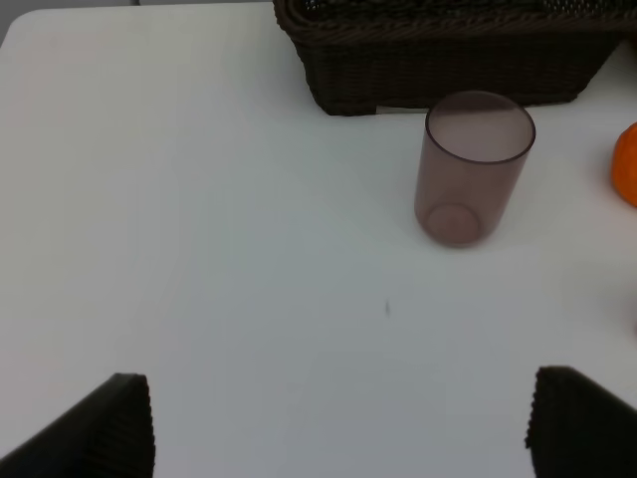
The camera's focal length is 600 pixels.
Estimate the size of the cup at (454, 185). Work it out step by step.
True size ≈ 11.0 cm
Opposite edges: (431, 238), (495, 94)
Apparent size = √((495 - 431)² + (238 - 94)²) = 158 px
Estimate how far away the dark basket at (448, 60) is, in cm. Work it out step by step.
True size ≈ 24.5 cm
Opposite edges: (300, 58), (607, 58)
Apparent size = 607 - 300 = 307 px
Distance = focal length × true size / apparent size = 600 × 24.5 / 307 = 47.9 cm
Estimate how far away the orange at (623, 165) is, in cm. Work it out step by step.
True size ≈ 5.3 cm
Opposite edges: (623, 131), (623, 199)
Apparent size = 199 - 131 = 68 px
Distance = focal length × true size / apparent size = 600 × 5.3 / 68 = 46.8 cm
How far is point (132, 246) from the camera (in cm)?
45.8
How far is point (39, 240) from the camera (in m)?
0.463
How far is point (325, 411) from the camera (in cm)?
37.2
